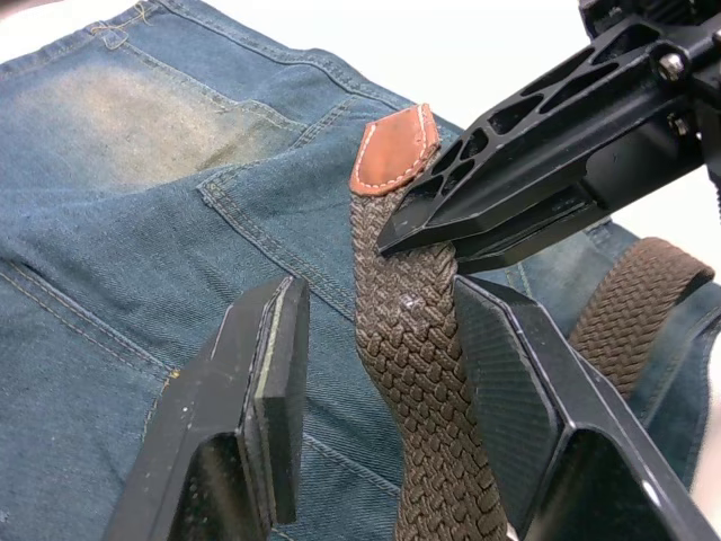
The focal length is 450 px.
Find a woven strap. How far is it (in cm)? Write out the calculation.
Position in the image: (622, 320)
Endpoints: (599, 285), (661, 328)
Size in the image = √((661 - 599)² + (328 - 285)²) = 75 px
Physical size ≈ 3.1 cm
Distance = focal length × physical size / size in the image = 450 × 3.1 / 75 = 18.6 cm
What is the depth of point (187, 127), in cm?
30.1
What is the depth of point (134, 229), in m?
0.252
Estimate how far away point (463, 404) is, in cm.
9.7
